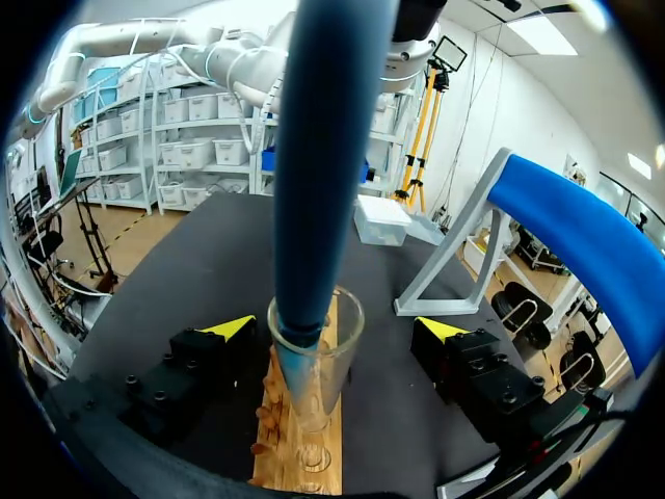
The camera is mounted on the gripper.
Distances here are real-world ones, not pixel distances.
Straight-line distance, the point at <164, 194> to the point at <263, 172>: 115.7 centimetres.
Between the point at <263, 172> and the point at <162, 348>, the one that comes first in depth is the point at <162, 348>.
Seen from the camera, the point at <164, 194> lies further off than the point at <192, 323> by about 144.7 centimetres.
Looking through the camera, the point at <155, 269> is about 29.1 centimetres away.
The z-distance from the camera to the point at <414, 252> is 47.9 centimetres.
